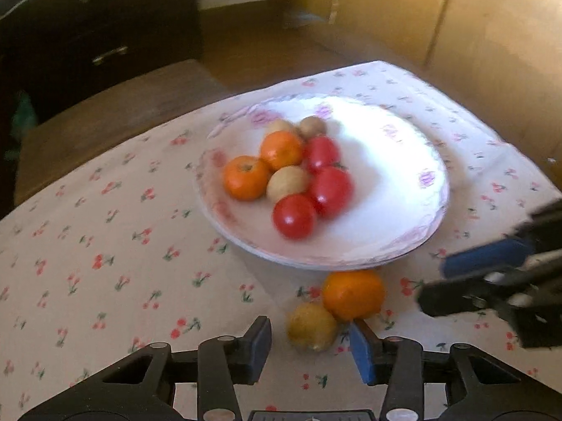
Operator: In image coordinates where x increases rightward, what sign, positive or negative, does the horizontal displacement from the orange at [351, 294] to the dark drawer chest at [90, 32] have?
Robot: negative
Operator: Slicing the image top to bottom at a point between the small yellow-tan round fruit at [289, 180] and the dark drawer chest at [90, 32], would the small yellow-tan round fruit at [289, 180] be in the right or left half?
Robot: right
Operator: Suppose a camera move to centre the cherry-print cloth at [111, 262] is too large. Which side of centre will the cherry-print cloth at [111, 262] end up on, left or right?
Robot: right
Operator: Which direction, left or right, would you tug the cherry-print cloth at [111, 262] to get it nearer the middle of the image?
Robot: right
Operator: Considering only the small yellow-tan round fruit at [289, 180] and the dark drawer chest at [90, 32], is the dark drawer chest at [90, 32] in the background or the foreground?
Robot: the background
